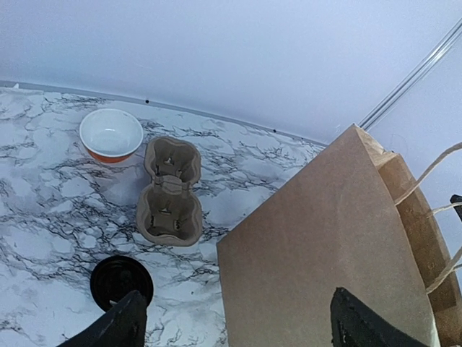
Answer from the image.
What lateral offset separates the bag @ (330, 231) from the gripper's fingertips in meters?
=> 0.087 m right or so.
Should the TCP slide left or right to align with the black lid?
=> My answer: left.
How far forward along the tool axis does the bag @ (330, 231) sit relative to the gripper's fingertips in meters?
=> 0.109 m more.
